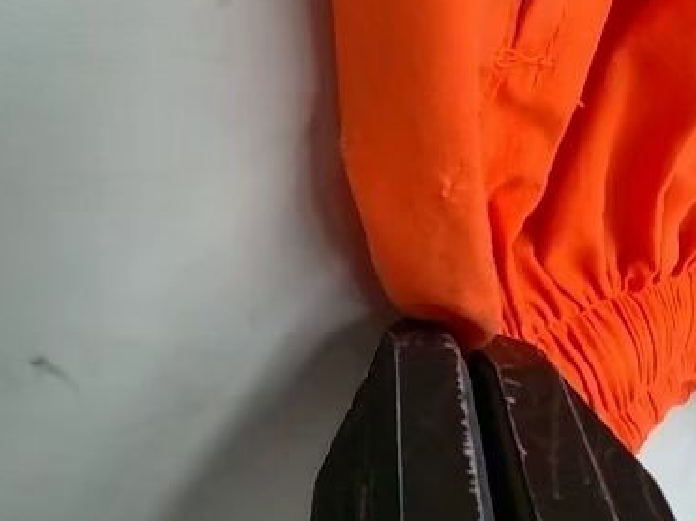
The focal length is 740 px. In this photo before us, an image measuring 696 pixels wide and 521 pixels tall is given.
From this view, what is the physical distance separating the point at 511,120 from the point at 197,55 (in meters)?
0.038

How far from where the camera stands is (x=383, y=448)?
64 millimetres

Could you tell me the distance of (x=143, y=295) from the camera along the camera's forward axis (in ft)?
0.253

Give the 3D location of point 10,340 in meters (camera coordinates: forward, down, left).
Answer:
(0.070, 0.007, 0.031)

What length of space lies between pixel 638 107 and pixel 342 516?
7.1 centimetres

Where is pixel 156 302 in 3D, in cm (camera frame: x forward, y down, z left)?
(7.8, 0.4, 2.0)

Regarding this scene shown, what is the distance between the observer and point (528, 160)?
0.093 metres

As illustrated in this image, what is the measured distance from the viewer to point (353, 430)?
0.225ft

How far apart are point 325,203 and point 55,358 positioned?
0.035 meters

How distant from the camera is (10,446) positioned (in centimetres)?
7.1

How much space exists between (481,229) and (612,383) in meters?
0.040

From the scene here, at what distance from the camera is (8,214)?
0.069m

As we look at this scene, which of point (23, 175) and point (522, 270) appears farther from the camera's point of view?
point (522, 270)

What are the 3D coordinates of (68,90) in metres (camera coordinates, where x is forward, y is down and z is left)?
(0.070, -0.015, 0.025)

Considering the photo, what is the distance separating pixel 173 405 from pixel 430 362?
0.029 metres

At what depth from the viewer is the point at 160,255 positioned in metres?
0.077

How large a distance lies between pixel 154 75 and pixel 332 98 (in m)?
0.021

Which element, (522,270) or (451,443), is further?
(522,270)

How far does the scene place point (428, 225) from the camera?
80 mm

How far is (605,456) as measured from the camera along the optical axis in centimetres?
6.4
